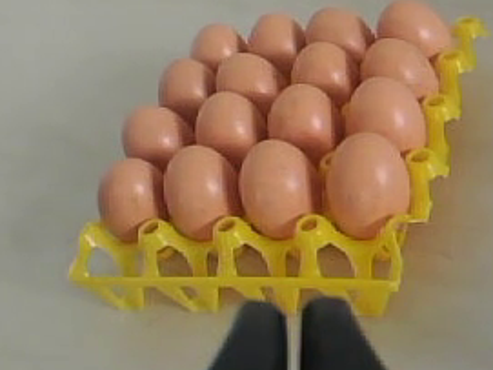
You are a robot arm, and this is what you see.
From which side should air be blown at the brown egg located at [368, 183] to move it away from the photo's middle, left or right? left
If this photo were mirrored left to right, would the brown egg located at [368, 183] end up on the right half? no
